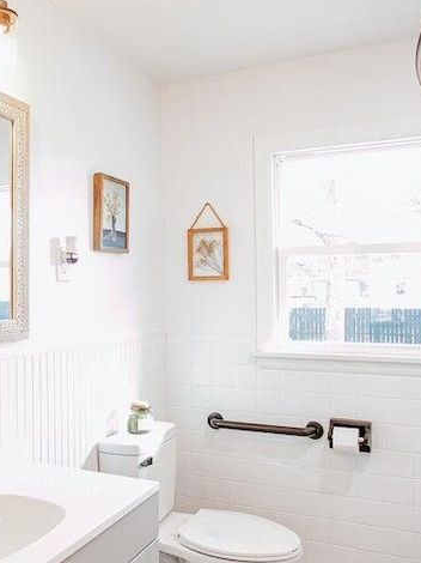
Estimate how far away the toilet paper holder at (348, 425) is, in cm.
241.6
